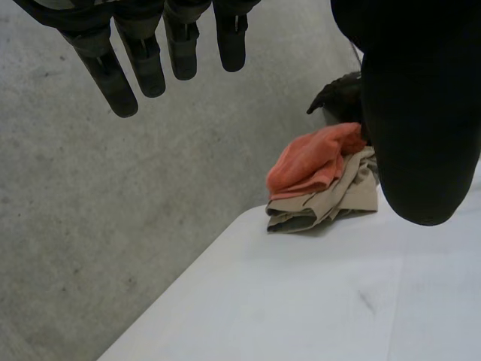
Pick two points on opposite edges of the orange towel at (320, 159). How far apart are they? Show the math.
Physical size: about 22.3 cm
Edges: (267, 180), (365, 143)
Apparent size = sqrt((365 - 267)^2 + (180 - 143)^2) = 105 px
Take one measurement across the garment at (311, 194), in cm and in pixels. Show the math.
Physical size: about 23.0 cm
Edges: (267, 206), (374, 178)
Apparent size = sqrt((374 - 267)^2 + (206 - 178)^2) = 111 px
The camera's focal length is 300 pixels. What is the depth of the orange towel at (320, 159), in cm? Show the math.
Distance from the camera = focal length * physical size / apparent size = 300 * 22.3 / 105 = 63.7 cm
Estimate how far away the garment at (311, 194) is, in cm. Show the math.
Distance from the camera = focal length * physical size / apparent size = 300 * 23.0 / 111 = 62.2 cm
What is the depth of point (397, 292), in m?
0.356
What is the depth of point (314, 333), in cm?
36.2
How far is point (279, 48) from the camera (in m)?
1.487
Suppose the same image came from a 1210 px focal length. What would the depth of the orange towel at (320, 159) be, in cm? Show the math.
Distance from the camera = focal length * physical size / apparent size = 1210 * 22.3 / 105 = 257.0 cm
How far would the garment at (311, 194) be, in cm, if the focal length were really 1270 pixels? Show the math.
Distance from the camera = focal length * physical size / apparent size = 1270 * 23.0 / 111 = 263.2 cm
